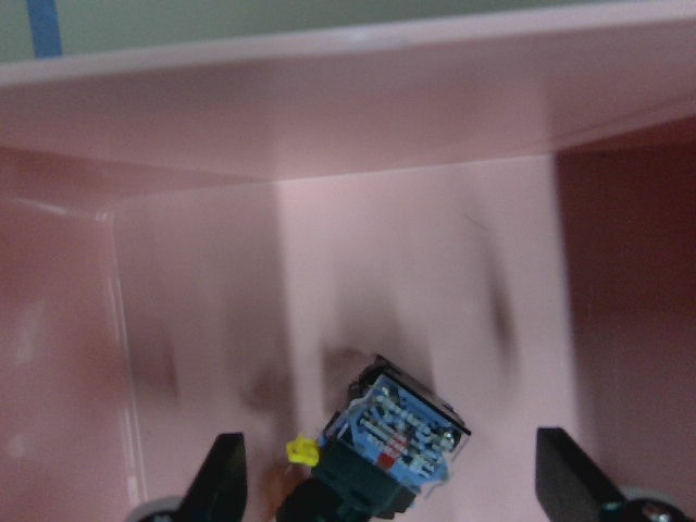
depth of point (182, 61)
Measure in cm.
7.7 cm
For this image, determine the depth of point (452, 464). Measure in cm.
17.9 cm
how far away is point (345, 117) from the camera in this shot
Measure in cm.
11.2 cm
Which has the lower depth value, point (564, 479) or point (89, 206)?
point (564, 479)
Camera distance of point (179, 318)? Measure in cm.
17.8 cm
Estimate depth: point (440, 125). Measure in cm.
12.5 cm
